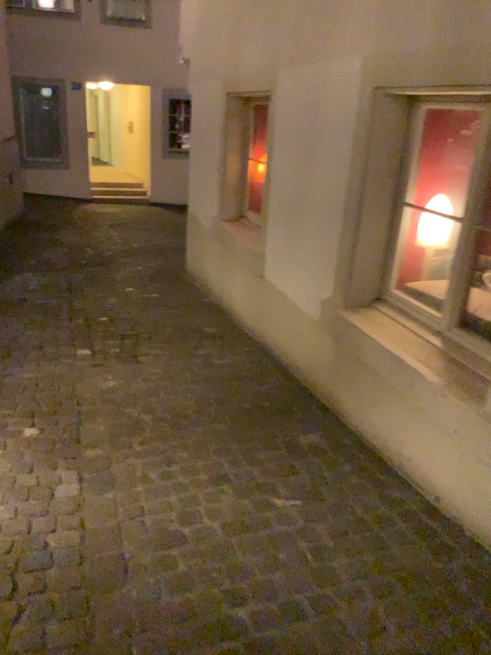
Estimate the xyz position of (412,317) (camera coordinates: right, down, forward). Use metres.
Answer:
(0.79, -0.01, 2.57)

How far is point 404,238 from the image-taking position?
2.73 metres

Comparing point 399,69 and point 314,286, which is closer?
point 399,69

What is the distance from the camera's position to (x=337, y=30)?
2.67 m

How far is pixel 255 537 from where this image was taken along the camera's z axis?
190cm

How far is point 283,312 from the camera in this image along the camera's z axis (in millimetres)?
3541

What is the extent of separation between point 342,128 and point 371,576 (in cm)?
200

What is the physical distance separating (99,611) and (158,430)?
44.3 inches

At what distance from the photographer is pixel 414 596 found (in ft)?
5.41

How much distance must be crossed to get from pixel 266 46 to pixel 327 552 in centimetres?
312

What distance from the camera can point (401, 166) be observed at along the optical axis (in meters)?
2.58

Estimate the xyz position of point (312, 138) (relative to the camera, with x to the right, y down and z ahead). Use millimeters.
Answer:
(375, -1011, 3025)

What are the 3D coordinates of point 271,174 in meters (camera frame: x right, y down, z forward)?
(0.18, -0.98, 3.65)

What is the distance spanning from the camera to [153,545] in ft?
6.15

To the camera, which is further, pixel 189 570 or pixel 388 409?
pixel 388 409

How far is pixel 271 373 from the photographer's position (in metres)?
3.40

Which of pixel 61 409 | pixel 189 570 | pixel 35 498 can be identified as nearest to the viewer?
pixel 189 570

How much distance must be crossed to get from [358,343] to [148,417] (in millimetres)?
1130

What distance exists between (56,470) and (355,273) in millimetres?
1665

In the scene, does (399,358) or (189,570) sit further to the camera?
(399,358)

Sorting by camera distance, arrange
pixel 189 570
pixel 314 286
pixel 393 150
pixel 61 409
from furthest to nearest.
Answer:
pixel 314 286, pixel 61 409, pixel 393 150, pixel 189 570

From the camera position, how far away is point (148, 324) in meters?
4.34

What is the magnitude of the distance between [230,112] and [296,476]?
340cm
